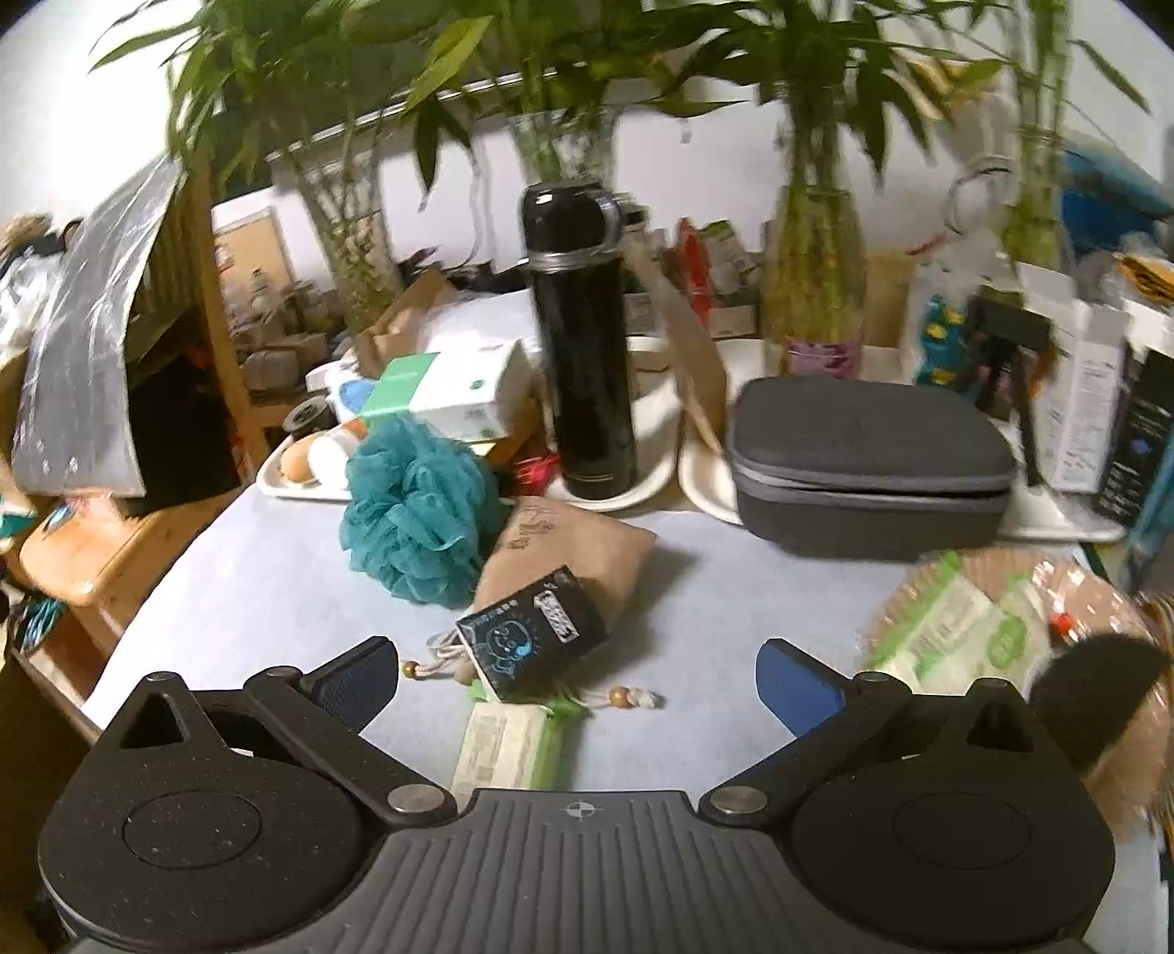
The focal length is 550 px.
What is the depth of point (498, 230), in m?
0.990
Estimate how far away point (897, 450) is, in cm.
30.6
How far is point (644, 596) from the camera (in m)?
0.356
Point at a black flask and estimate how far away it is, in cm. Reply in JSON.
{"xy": [572, 223], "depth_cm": 29.9}
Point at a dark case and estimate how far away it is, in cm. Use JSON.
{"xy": [841, 468], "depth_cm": 30.4}
